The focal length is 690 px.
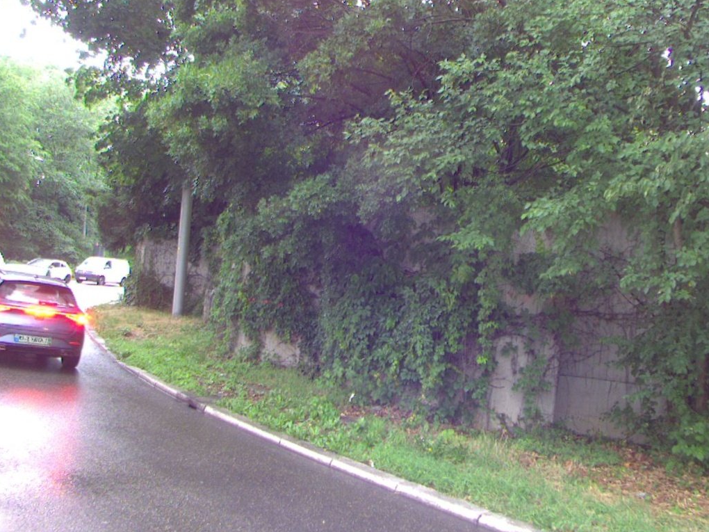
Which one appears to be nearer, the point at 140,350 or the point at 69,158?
the point at 140,350

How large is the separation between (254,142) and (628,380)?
6.27 m

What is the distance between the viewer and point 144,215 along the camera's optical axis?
1048 inches

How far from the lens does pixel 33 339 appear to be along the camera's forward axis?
1052 centimetres

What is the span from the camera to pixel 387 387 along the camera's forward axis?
9.92m

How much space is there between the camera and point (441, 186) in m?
7.09

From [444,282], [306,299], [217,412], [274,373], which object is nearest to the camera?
[444,282]

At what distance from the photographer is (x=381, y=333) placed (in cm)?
1002

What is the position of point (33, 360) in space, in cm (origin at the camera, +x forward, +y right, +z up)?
(1203, -560, -160)

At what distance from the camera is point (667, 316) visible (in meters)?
8.36

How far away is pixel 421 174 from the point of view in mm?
7205

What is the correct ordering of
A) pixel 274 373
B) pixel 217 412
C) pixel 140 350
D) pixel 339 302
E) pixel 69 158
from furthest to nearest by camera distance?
pixel 69 158 > pixel 140 350 > pixel 274 373 > pixel 339 302 > pixel 217 412

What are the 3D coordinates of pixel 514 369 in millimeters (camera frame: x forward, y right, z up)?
(9318, 2209, -1376)

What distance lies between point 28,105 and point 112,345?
49.4 metres

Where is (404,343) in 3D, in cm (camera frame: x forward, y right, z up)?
(961, 71, -105)

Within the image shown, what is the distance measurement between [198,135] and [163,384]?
3.91 m

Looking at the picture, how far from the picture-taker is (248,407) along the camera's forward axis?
30.9 ft

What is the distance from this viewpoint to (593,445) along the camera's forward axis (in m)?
8.87

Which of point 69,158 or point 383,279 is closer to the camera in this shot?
point 383,279

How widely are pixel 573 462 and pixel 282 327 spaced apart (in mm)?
7042

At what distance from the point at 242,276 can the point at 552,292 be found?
799 centimetres

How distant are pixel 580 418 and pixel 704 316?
3.41 meters
